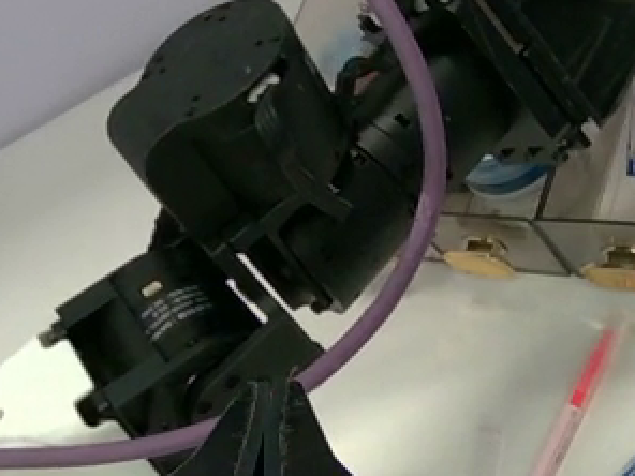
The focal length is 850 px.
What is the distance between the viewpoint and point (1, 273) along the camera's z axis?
2.662 feet

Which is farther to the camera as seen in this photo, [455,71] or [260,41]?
[455,71]

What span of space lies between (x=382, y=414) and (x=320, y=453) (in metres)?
0.397

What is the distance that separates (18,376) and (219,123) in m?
0.127

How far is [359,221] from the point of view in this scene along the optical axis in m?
0.307

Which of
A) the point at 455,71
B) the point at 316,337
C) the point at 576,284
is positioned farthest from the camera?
the point at 316,337

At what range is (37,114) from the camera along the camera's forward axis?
911 mm

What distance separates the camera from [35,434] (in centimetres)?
28.8

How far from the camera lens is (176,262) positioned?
316 millimetres

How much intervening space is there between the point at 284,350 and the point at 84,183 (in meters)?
0.551

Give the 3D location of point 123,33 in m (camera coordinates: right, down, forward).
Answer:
(-0.186, -0.195, 0.822)

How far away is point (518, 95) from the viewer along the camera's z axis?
32.5 cm

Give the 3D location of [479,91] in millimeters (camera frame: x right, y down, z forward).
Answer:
(61, -55, 328)

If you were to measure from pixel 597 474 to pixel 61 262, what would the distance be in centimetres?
51.5

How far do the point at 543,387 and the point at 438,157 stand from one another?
20.8 cm

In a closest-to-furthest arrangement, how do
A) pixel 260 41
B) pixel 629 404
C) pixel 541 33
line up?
1. pixel 260 41
2. pixel 541 33
3. pixel 629 404

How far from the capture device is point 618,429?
0.413 m

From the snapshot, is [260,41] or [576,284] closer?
[260,41]

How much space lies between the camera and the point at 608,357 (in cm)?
43.3

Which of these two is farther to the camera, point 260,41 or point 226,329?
point 226,329

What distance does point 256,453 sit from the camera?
107mm

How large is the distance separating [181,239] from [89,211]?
479 mm

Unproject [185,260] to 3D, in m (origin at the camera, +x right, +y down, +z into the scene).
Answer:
(-0.049, 0.009, 0.316)
